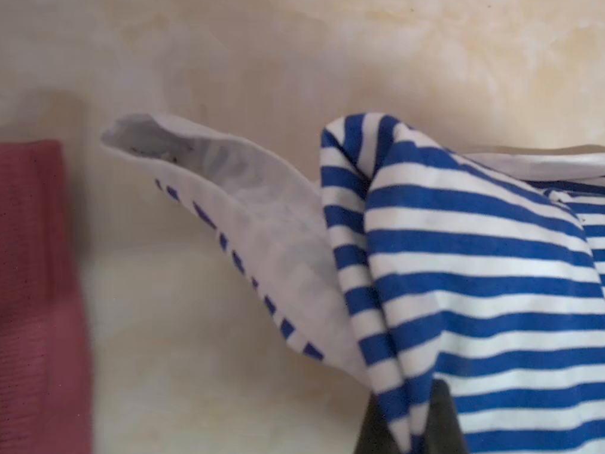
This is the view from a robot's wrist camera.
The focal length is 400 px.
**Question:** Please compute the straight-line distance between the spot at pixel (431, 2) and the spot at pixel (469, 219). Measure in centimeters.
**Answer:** 13.5 cm

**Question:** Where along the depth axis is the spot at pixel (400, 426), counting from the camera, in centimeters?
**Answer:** 7.5 cm

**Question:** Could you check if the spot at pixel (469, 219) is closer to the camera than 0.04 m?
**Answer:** No

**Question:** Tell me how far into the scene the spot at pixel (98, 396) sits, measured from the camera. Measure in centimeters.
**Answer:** 17.3 cm

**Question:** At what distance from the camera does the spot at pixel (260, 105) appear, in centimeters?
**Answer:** 18.0 cm

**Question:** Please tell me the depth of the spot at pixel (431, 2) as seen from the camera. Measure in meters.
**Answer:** 0.183 m

